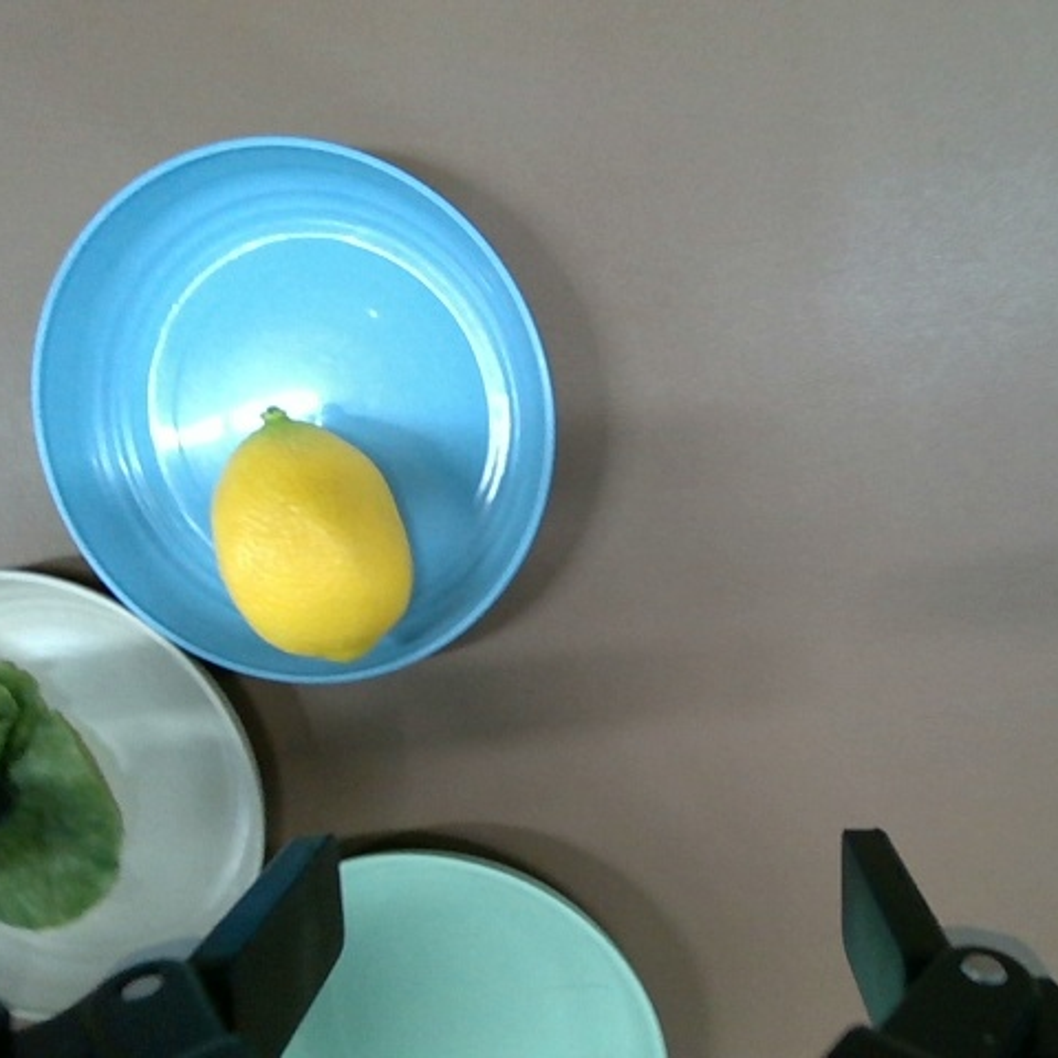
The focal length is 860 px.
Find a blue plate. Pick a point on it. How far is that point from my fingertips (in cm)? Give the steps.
Where the fingertips would meet: pixel (592, 842), depth ~ 16.4 cm
Blue plate: pixel (287, 274), depth ~ 31.8 cm
Forward = object depth - fingertip depth = 31.8 - 16.4 = 15.4 cm
Right of the fingertips ~ -12.5 cm
Down from the fingertips ~ -15.7 cm
Distance = sqrt(forward**2 + right**2 + down**2) = sqrt(15.4**2 + (-12.5)**2 + (-15.7)**2) = 25.3 cm
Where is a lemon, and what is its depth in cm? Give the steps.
Pixel: (307, 527)
Edges: (222, 473), (400, 615)
Size in the image = sqrt((400 - 222)**2 + (615 - 473)**2) = 228 px
Real size ~ 7.6 cm
Distance from the camera = focal length * real size / size in the image = 860 * 7.6 / 228 = 28.7 cm
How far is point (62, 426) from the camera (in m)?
0.317
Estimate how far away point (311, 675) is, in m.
0.326
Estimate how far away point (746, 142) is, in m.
0.305
